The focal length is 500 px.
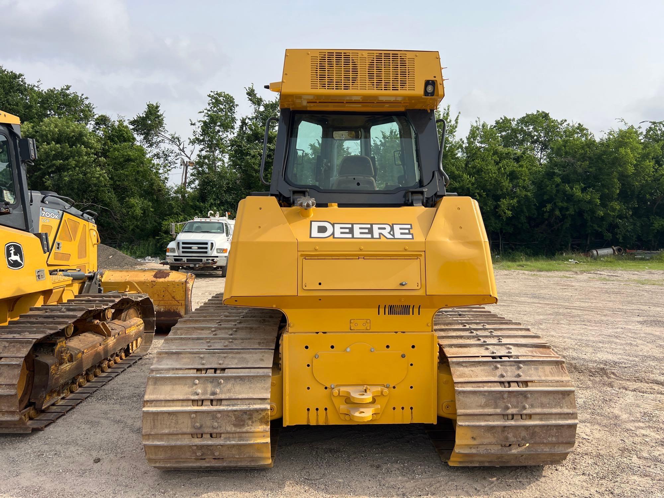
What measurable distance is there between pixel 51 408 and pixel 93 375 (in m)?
1.14

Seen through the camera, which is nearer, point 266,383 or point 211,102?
point 266,383

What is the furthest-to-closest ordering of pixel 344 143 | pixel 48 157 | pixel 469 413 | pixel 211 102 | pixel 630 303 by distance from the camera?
pixel 211 102 → pixel 48 157 → pixel 630 303 → pixel 344 143 → pixel 469 413

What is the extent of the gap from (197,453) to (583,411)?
3810 millimetres

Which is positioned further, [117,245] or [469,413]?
[117,245]

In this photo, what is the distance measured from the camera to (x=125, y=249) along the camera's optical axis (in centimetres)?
2884

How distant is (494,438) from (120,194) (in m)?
31.3

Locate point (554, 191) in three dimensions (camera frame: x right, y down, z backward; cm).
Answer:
(1263, -328, -2847)

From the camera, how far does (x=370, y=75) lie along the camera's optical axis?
3957mm

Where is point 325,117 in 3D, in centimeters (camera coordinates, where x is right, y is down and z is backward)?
(-6, -113, -432)

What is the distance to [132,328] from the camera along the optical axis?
7203 millimetres

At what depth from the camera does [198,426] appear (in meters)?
3.29

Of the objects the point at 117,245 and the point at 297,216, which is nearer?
the point at 297,216

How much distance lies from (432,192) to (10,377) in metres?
3.87

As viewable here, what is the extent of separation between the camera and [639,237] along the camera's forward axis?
28891 mm

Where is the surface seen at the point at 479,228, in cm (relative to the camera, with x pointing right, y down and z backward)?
(104, -14, -353)

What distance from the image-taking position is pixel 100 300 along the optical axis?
605 cm

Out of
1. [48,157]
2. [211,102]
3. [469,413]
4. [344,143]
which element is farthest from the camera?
[211,102]

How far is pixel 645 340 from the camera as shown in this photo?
831cm

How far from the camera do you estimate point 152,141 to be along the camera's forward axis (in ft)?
122

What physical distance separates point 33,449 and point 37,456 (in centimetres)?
17

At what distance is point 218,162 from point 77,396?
28.0 m

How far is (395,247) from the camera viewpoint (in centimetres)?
344
